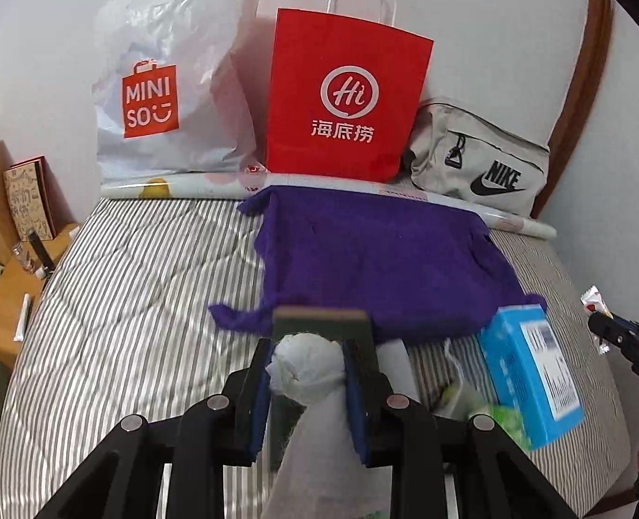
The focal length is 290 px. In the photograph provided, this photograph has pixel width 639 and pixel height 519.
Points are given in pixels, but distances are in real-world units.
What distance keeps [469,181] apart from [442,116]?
0.12 meters

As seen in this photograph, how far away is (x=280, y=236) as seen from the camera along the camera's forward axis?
318 millimetres

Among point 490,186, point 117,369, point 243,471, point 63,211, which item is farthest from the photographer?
point 63,211

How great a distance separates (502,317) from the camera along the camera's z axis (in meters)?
0.26

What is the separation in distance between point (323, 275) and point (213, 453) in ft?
0.86

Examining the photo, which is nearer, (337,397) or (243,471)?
(337,397)

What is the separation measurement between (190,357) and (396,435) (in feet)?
0.72

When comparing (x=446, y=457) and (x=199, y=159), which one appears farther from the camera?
(x=199, y=159)

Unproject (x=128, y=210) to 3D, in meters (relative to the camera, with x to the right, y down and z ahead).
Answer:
(-0.275, -0.074, 0.348)

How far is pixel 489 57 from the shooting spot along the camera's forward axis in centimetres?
41.1

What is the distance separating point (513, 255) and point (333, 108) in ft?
1.31

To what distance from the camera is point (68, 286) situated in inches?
9.65

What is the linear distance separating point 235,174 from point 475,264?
0.37m

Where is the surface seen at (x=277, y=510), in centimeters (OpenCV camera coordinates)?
(-1.5, 9.5, 7.8)

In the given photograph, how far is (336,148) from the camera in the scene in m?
0.43

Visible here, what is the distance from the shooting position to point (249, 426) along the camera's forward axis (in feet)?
0.22

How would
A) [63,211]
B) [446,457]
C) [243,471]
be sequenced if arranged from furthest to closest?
[63,211] > [243,471] > [446,457]

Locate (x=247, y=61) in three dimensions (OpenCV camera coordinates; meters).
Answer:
(-0.102, -0.297, 0.346)

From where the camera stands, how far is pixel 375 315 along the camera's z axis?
25.8cm

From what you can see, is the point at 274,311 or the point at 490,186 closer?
the point at 274,311

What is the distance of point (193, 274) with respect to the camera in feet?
0.97

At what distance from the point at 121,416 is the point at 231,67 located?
414 mm

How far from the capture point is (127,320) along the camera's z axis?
0.24 m
